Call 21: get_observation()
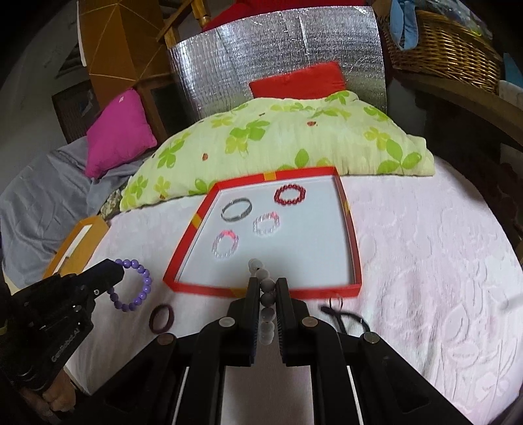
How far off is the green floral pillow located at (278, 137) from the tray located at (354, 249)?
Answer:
The 3D distance between the tray located at (354, 249) and the green floral pillow located at (278, 137) comes to 287 mm.
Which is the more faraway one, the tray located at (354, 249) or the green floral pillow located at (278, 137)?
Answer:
Of the pair the tray located at (354, 249) and the green floral pillow located at (278, 137), the one farther out is the green floral pillow.
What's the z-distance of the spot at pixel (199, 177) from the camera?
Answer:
The depth of the spot at pixel (199, 177) is 449 mm.
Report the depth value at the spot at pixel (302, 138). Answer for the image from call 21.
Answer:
Judging by eye, the spot at pixel (302, 138) is 379 mm from the camera.
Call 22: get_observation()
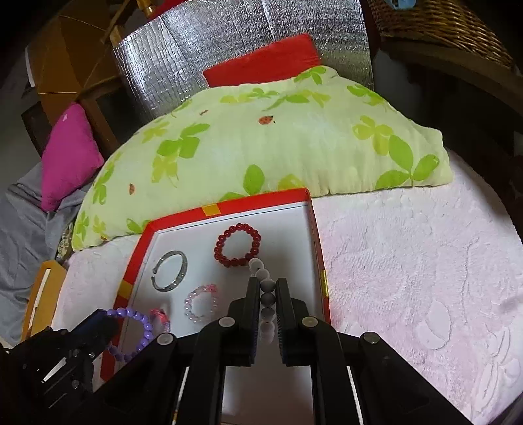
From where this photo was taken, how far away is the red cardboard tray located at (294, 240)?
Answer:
The depth at the red cardboard tray located at (294, 240) is 232 mm.
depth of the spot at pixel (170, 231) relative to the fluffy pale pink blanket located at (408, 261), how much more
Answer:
The difference in camera distance, the spot at pixel (170, 231) minus the fluffy pale pink blanket located at (408, 261), is 126 mm.
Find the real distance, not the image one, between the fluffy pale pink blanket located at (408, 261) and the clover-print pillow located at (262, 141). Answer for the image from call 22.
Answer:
Going straight from the fluffy pale pink blanket located at (408, 261) to the clover-print pillow located at (262, 141) covers 229 mm.
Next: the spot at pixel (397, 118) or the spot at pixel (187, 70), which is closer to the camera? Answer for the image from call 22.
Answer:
Comparing the spot at pixel (397, 118) with the spot at pixel (187, 70), the nearer to the camera is the spot at pixel (397, 118).
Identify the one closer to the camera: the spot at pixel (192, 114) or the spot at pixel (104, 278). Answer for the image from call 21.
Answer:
Checking the spot at pixel (192, 114) against the spot at pixel (104, 278), the one with less depth is the spot at pixel (104, 278).
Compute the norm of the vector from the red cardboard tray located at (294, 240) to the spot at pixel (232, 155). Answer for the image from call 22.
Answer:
The vector from the red cardboard tray located at (294, 240) to the spot at pixel (232, 155) has a length of 136 mm.
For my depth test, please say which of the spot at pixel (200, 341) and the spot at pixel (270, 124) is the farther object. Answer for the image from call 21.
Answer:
Out of the spot at pixel (200, 341) and the spot at pixel (270, 124), the one further from the camera is the spot at pixel (270, 124).
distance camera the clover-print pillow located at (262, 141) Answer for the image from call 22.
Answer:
The camera is separated from the clover-print pillow located at (262, 141) by 238 mm.
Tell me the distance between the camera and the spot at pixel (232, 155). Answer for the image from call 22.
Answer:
The depth of the spot at pixel (232, 155) is 251 mm.
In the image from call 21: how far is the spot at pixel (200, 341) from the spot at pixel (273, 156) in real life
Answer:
The estimated distance from the spot at pixel (200, 341) to the spot at pixel (273, 156) is 392 mm.
